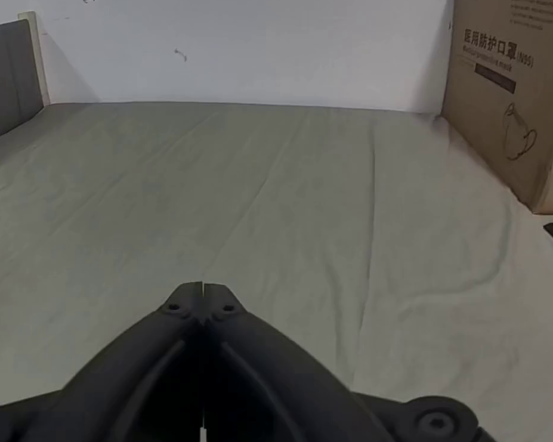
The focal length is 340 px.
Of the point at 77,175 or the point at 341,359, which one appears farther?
the point at 77,175

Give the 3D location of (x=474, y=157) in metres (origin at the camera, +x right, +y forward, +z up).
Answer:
(0.538, 0.821, 0.138)

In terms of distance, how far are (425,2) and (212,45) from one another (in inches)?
28.53

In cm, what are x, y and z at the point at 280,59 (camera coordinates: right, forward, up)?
(2.6, 100.5, 50.8)

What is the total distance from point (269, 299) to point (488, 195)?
0.544 meters

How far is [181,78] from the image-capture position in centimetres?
104.1

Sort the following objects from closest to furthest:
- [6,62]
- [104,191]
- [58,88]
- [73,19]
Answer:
1. [104,191]
2. [6,62]
3. [73,19]
4. [58,88]

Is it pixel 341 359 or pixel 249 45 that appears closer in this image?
pixel 341 359

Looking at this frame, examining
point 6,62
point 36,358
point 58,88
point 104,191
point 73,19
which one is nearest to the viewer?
point 36,358

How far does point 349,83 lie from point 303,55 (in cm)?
18.3

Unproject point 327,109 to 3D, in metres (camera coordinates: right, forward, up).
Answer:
(0.171, 1.046, 0.347)

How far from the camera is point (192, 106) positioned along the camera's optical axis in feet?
3.369

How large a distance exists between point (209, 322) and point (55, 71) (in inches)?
53.37

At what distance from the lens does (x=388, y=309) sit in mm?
436

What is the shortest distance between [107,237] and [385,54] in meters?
0.978

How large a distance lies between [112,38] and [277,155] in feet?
2.464

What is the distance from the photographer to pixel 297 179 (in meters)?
0.685

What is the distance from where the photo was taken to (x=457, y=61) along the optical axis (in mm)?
933

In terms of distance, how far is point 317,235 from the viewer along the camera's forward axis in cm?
54.9

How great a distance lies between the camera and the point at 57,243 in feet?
1.549

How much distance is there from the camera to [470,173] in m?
0.746

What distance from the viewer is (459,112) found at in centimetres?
96.3

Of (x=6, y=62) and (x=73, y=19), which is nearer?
(x=6, y=62)
